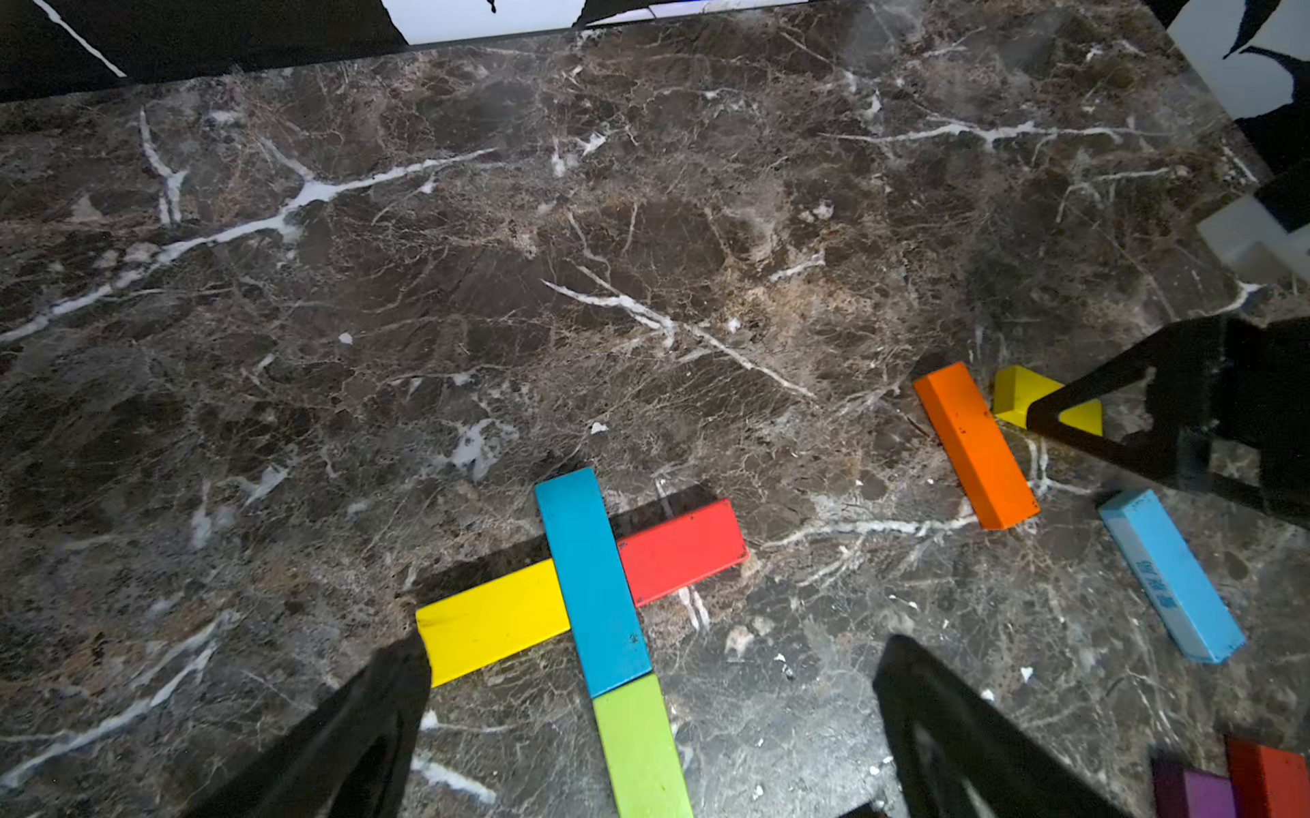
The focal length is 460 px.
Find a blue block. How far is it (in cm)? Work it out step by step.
Position in the image: (607, 637)
Edges: (561, 591), (624, 573)
Apparent size = sqrt((624 - 561)^2 + (591 - 573)^2) = 66 px
Real size: about 2.9 cm
Depth = focal length * real size / apparent size = 460 * 2.9 / 66 = 20.2 cm
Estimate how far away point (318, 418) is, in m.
0.223
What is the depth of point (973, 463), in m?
0.259
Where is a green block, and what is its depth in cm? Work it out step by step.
Position in the image: (638, 745)
Edges: (606, 761), (674, 744)
Apparent size = sqrt((674 - 606)^2 + (761 - 744)^2) = 70 px
Real size: about 2.9 cm
Depth = focal length * real size / apparent size = 460 * 2.9 / 70 = 19.1 cm
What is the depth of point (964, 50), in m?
0.383
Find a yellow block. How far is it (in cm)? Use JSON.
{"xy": [507, 615], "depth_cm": 20.0}
